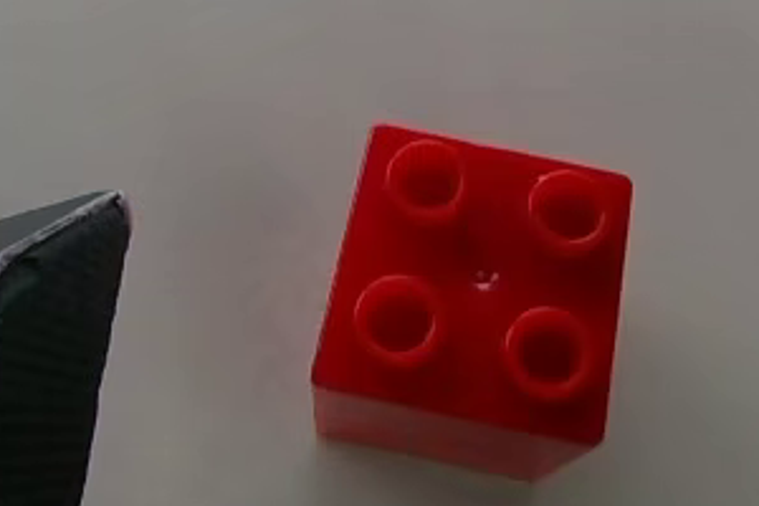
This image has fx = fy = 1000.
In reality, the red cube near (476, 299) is 1.2 inches wide.
